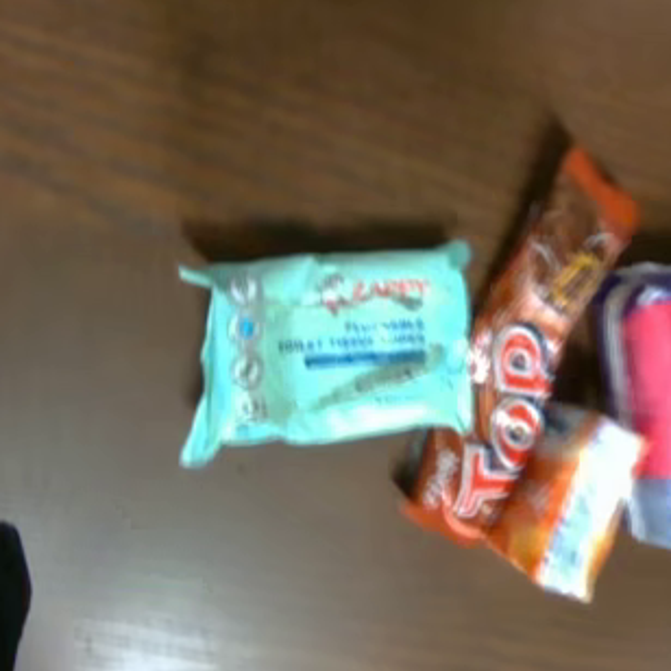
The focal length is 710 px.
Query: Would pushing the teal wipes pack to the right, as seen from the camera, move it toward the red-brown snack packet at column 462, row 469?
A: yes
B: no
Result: A
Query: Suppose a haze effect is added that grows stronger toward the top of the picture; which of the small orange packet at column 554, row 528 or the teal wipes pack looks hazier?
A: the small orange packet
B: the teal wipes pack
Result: B
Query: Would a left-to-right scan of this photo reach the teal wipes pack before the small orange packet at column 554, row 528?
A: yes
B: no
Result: A
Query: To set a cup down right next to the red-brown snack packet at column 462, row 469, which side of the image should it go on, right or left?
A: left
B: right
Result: B
